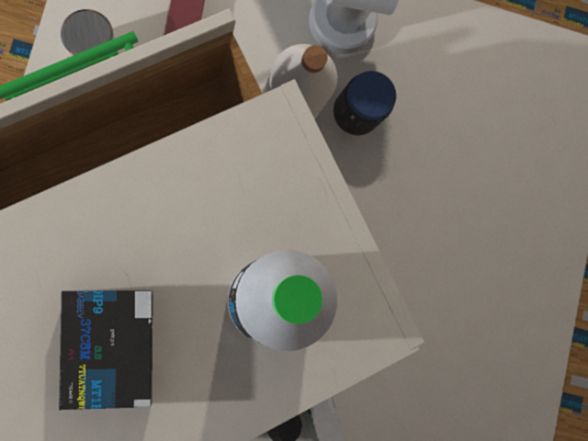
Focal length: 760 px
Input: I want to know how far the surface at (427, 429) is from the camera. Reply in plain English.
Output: Approximately 1214 mm.
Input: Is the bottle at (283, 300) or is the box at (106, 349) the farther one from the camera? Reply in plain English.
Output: The box is further.
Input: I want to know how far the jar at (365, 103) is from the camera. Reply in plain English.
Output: Roughly 1142 mm.
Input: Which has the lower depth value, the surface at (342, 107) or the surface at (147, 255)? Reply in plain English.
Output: The surface at (147, 255) sits closer.
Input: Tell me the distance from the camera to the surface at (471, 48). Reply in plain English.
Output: Maybe 1298 mm.
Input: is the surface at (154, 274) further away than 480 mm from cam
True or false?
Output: true
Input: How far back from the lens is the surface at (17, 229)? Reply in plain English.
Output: I'd say 589 mm.
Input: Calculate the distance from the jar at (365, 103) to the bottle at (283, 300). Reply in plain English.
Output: Roughly 721 mm in a straight line.
